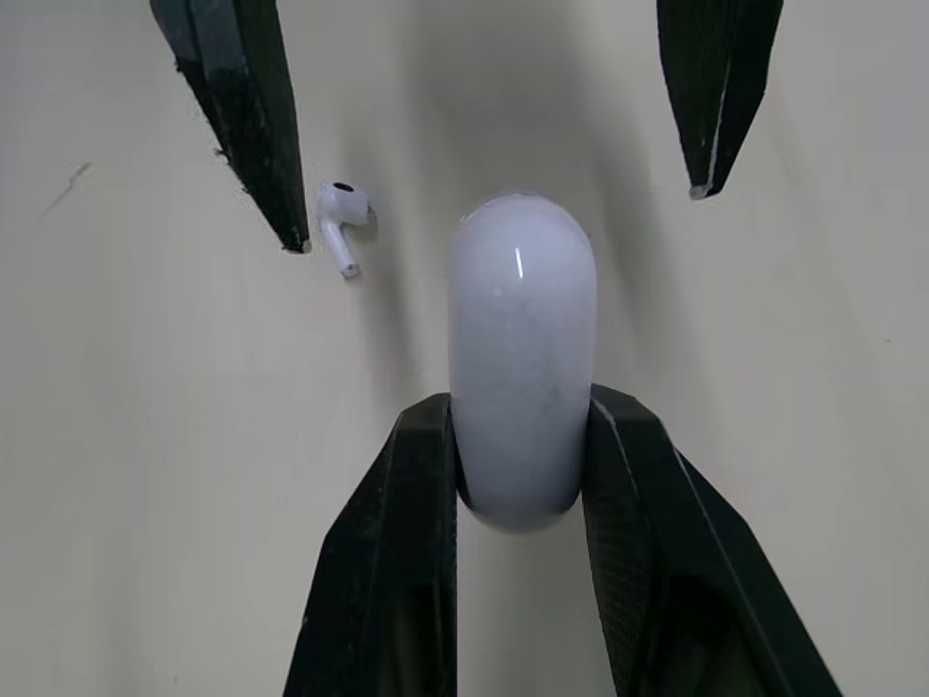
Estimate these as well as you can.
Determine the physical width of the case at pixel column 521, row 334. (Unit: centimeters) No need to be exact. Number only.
2
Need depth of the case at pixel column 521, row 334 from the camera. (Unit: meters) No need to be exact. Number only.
0.08
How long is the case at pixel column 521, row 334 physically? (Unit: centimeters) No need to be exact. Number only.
5
